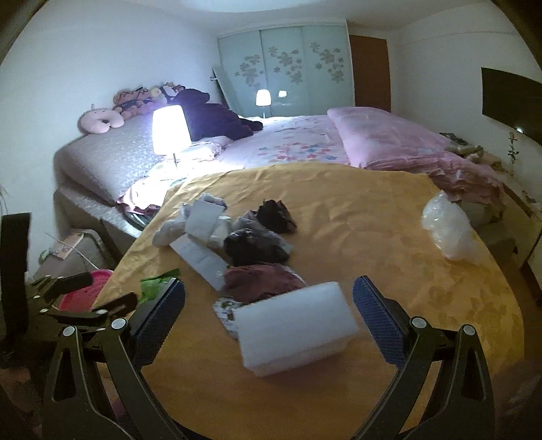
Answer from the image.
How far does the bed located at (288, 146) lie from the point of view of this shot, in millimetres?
Close to 1115 mm.

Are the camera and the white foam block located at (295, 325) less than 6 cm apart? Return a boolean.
False

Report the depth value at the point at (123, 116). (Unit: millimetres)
I'd say 1044 mm.

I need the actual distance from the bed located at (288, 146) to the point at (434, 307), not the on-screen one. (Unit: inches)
About 43 in apart.

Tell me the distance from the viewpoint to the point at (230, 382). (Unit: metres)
0.14 m from the camera.

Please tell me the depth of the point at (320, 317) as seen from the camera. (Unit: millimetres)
It's about 121 mm away.

